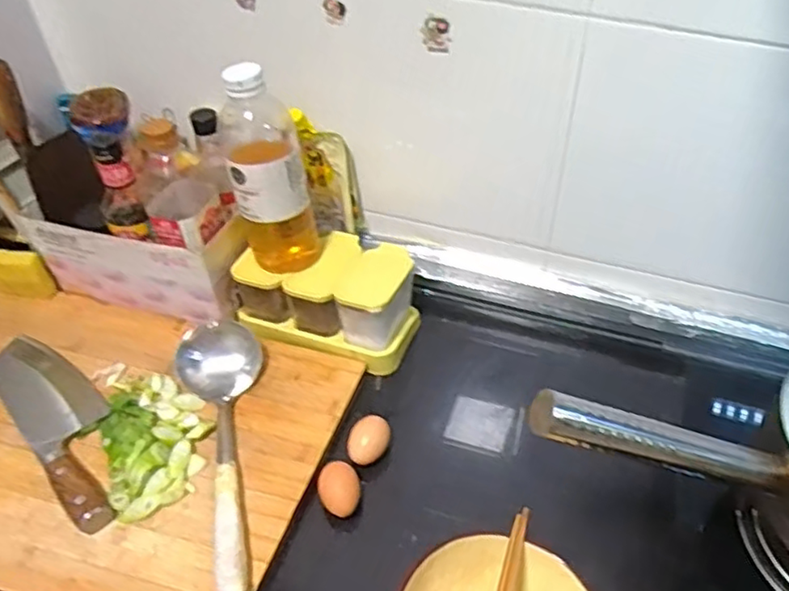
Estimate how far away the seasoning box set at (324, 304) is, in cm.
79.9
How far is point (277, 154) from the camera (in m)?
0.670
